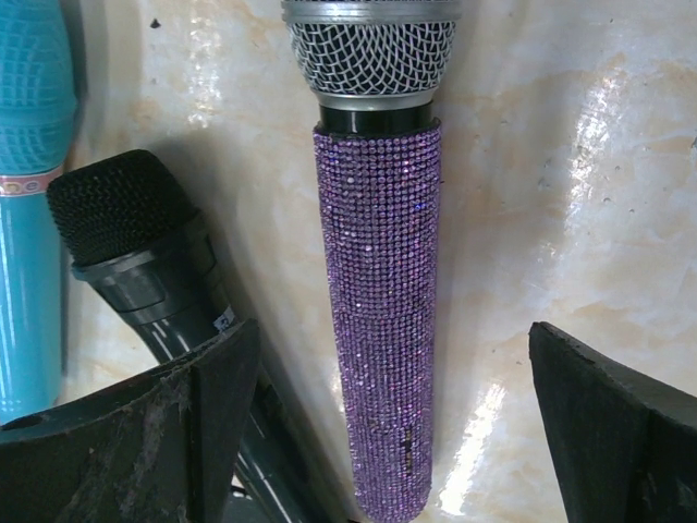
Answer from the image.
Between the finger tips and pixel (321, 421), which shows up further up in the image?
The finger tips
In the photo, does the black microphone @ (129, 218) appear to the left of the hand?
Yes
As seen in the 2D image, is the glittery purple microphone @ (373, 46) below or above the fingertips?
Above
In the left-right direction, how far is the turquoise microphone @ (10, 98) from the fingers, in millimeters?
Left: 126 mm
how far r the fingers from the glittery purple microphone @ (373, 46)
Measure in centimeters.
8.2 cm
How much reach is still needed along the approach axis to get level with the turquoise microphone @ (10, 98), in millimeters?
60 mm
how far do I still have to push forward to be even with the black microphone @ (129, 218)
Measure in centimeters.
3.7 cm
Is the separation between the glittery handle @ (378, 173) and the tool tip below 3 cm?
No
